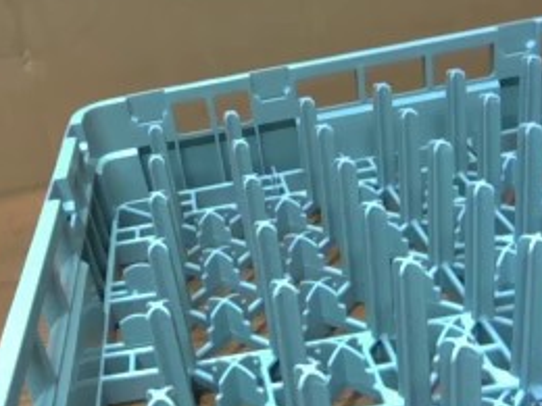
**Quick one: the surface at column 334, row 240 or the surface at column 169, row 271, which is farther out from the camera?**
The surface at column 334, row 240

**Does the surface at column 94, row 128 appear closer to the camera than the surface at column 503, row 313 in this picture? (Y/N)**
N

**Can you tell how far the surface at column 19, row 219 is from the camera? Report lengths in centimeters.**
57.3 cm

